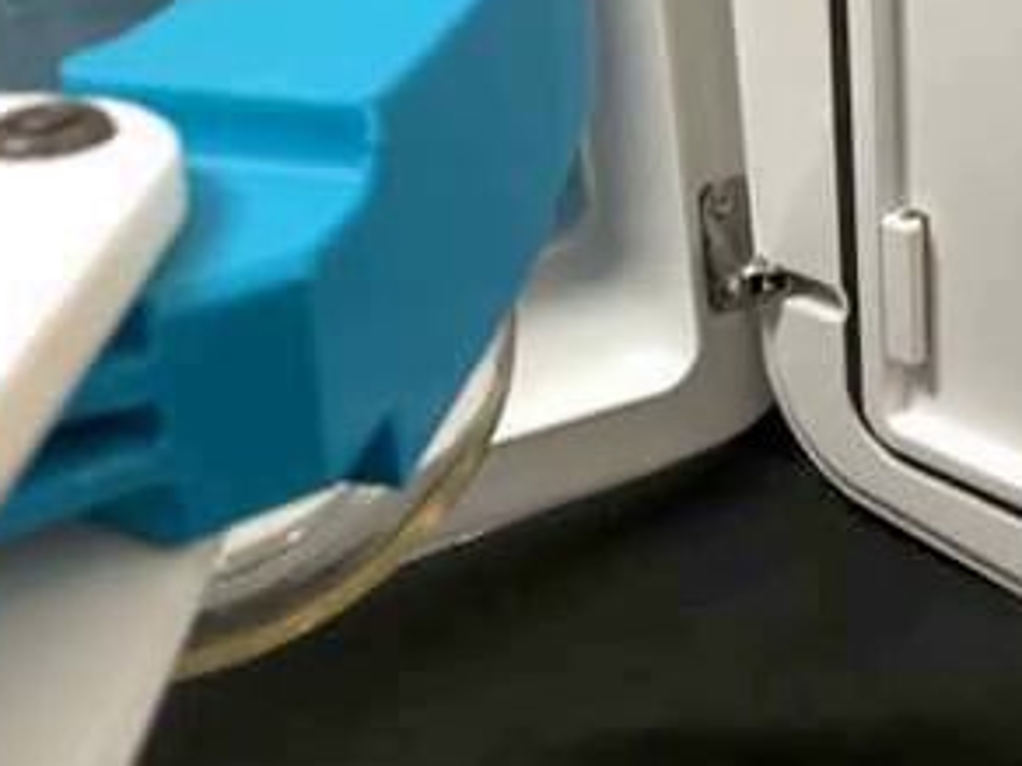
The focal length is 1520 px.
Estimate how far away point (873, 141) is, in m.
0.301
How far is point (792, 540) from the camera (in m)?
0.351
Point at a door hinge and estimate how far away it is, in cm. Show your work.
Pixel: (740, 274)
Edge pixels: (722, 179), (756, 304)
Size in pixels = √((756 - 722)² + (304 - 179)²) = 130 px
Real size ≈ 2.9 cm
Depth = focal length × real size / size in pixels = 1520 × 2.9 / 130 = 33.9 cm
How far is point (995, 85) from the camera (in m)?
0.282
